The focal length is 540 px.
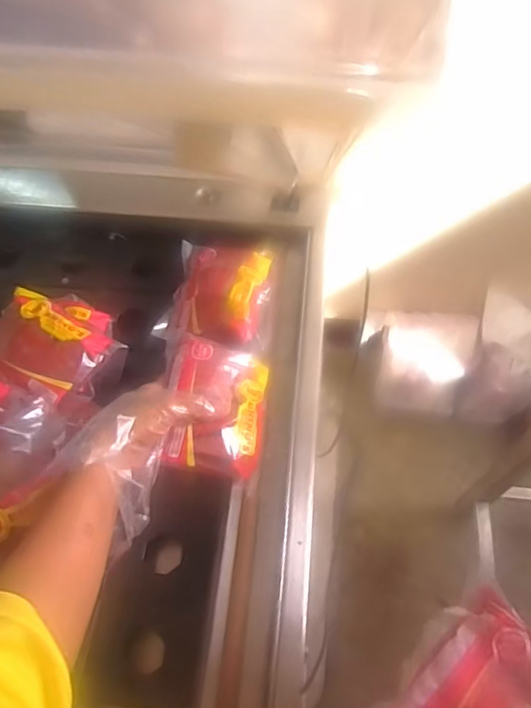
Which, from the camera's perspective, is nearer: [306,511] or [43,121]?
[306,511]

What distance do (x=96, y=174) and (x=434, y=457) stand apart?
1.077 meters

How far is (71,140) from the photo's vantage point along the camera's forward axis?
2.272ft

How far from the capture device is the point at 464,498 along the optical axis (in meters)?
1.372

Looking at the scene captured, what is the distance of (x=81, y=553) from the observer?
41.4 cm

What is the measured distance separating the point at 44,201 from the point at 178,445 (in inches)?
16.99

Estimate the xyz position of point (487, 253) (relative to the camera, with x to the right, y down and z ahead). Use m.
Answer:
(0.498, -0.225, 1.215)

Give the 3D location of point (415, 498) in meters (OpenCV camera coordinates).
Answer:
(0.389, 0.373, 1.405)

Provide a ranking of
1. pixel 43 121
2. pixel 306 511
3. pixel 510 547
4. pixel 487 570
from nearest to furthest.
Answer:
pixel 306 511 < pixel 43 121 < pixel 487 570 < pixel 510 547

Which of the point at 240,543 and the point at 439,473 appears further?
the point at 439,473

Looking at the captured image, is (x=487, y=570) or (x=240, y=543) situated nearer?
(x=240, y=543)

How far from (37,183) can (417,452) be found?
109.0 cm

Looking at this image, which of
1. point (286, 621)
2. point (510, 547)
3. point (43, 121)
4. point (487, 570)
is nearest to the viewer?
point (286, 621)

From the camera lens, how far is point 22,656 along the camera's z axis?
1.119ft

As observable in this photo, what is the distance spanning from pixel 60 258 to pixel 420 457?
1042mm

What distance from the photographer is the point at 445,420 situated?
54.54 inches

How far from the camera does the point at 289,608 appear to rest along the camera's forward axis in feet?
1.497

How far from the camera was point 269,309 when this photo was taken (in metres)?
0.635

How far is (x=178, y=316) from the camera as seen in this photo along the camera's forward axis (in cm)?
63.8

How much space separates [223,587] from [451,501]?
3.385ft

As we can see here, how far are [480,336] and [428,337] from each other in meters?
0.122

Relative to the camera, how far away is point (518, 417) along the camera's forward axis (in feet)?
4.287

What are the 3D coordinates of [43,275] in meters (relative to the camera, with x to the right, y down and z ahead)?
(-0.288, -0.102, 0.707)
